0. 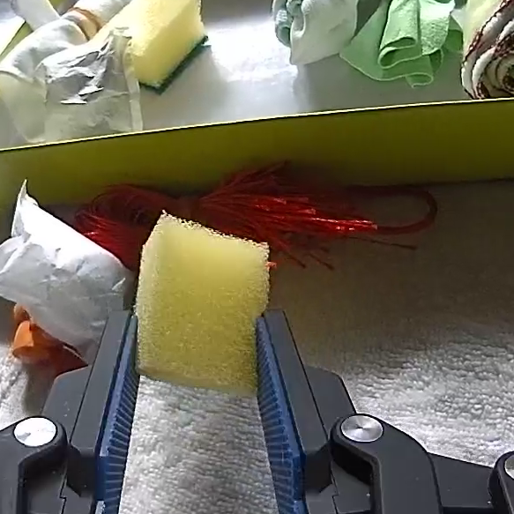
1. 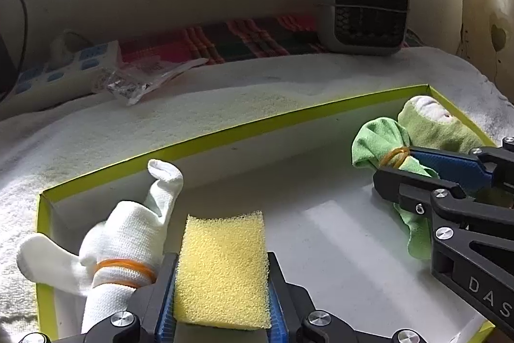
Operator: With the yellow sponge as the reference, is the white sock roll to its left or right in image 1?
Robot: left
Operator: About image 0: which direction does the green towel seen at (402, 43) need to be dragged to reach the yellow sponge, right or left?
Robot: left
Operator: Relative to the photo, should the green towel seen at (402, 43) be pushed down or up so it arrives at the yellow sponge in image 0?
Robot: down
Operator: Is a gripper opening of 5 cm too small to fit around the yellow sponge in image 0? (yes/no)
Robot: no
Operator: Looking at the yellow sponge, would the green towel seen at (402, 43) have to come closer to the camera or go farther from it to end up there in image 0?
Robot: closer
